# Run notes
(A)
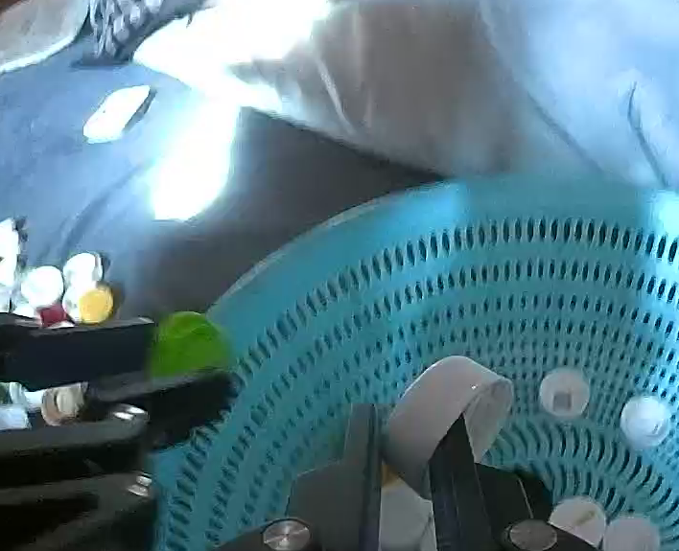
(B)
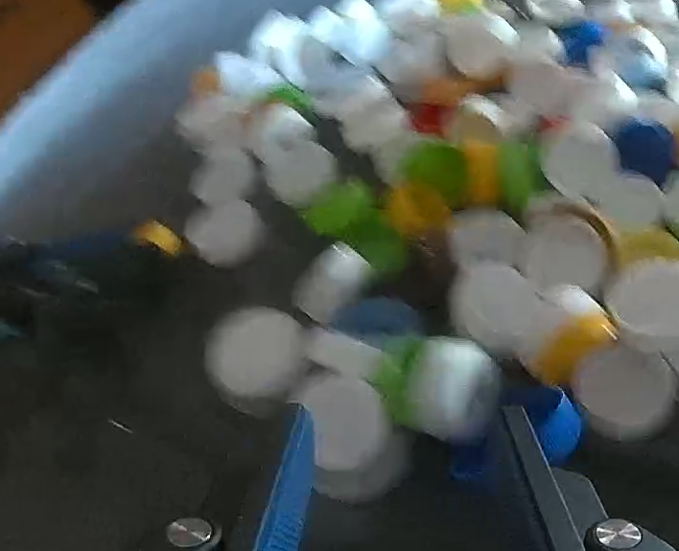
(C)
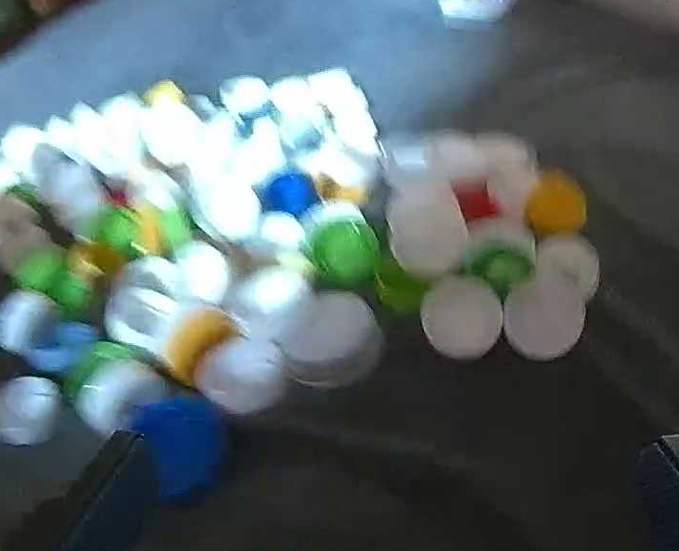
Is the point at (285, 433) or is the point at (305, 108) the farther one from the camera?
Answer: the point at (305, 108)
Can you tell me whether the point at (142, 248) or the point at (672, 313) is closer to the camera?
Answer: the point at (672, 313)
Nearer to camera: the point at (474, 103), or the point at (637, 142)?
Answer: the point at (637, 142)
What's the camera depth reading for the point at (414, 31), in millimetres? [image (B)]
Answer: 310 mm
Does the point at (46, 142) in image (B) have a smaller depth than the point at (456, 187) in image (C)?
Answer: no
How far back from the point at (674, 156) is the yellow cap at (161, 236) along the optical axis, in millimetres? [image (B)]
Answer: 43 mm
